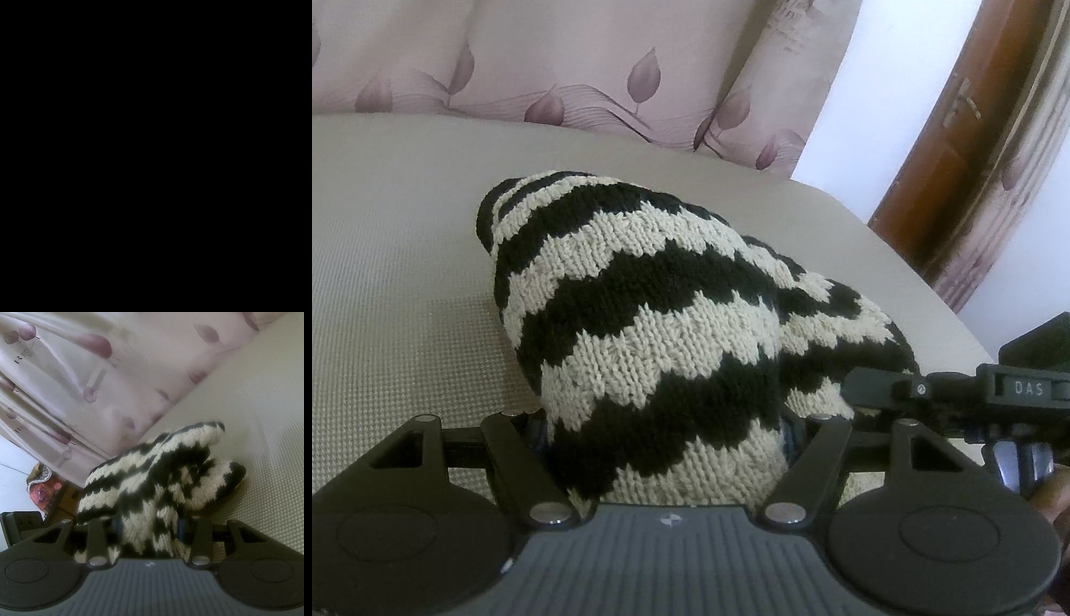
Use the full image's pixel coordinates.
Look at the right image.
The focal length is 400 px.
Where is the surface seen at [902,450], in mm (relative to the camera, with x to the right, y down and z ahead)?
(49, 33, 78)

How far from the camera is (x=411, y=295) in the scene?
20.3 centimetres

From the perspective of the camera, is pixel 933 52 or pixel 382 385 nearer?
pixel 382 385

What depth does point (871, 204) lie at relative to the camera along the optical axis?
101.6cm

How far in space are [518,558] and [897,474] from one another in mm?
71

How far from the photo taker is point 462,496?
2.27 inches

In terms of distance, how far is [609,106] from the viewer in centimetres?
53.2

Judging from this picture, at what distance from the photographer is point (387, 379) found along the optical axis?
16.3cm

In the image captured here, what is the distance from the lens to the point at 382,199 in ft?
0.832

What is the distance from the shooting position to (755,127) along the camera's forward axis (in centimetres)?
66.2

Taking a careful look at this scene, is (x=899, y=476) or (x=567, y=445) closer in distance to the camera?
(x=899, y=476)

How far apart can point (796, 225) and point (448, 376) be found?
507 millimetres

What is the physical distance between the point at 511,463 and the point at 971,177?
1603 millimetres

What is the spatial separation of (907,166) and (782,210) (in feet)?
2.180

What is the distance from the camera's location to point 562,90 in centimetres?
47.1

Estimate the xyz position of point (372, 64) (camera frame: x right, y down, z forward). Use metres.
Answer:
(-0.393, -0.303, 0.301)
